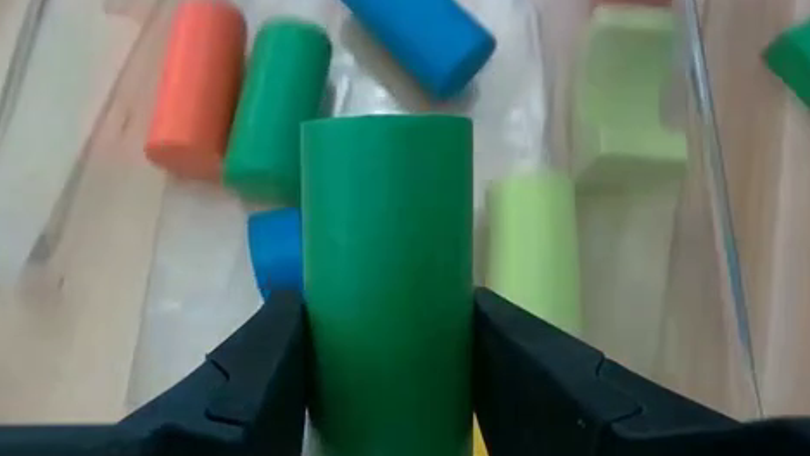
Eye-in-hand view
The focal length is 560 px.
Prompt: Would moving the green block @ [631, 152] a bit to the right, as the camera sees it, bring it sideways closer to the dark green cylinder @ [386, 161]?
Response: no

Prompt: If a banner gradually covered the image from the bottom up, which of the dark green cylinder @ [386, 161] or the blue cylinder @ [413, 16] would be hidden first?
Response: the dark green cylinder

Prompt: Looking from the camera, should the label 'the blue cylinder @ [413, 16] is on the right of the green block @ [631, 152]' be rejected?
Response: yes

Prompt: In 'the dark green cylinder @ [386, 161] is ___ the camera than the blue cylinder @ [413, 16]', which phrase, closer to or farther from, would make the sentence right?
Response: closer to

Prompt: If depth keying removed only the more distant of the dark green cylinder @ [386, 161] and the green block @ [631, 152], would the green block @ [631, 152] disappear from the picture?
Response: yes

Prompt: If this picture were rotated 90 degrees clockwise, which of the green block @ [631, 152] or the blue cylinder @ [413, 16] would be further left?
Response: the green block

